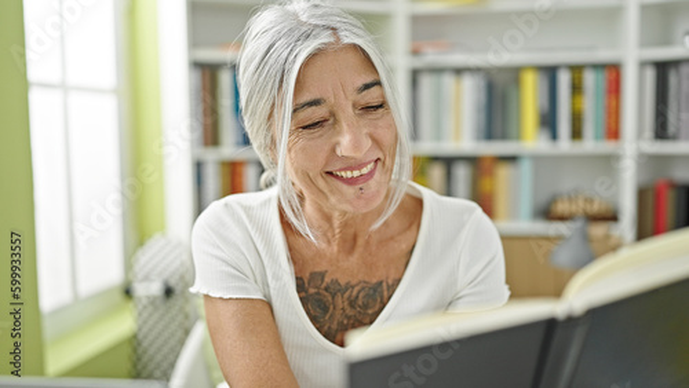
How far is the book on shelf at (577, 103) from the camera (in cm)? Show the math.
Opposite edges: (577, 66), (578, 140)
Actual size ≈ 16.8 cm
Apparent size = √((578 − 577)² + (140 − 66)²) = 74 px
Focal length ≈ 630 px
Depth = focal length × actual size ÷ apparent size = 630 × 16.8 ÷ 74 = 143.0 cm
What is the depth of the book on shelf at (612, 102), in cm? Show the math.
Opposite edges: (613, 65), (612, 140)
Actual size ≈ 17.0 cm
Apparent size = √((613 − 612)² + (140 − 65)²) = 75 px
Depth = focal length × actual size ÷ apparent size = 630 × 17.0 ÷ 75 = 142.8 cm
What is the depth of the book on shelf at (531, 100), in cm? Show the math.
Opposite edges: (529, 66), (529, 142)
Actual size ≈ 17.2 cm
Apparent size = 142 − 66 = 76 px
Depth = focal length × actual size ÷ apparent size = 630 × 17.2 ÷ 76 = 142.6 cm
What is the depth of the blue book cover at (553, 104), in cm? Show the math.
Opposite edges: (552, 67), (552, 139)
Actual size ≈ 16.3 cm
Apparent size = 139 − 67 = 72 px
Depth = focal length × actual size ÷ apparent size = 630 × 16.3 ÷ 72 = 142.6 cm
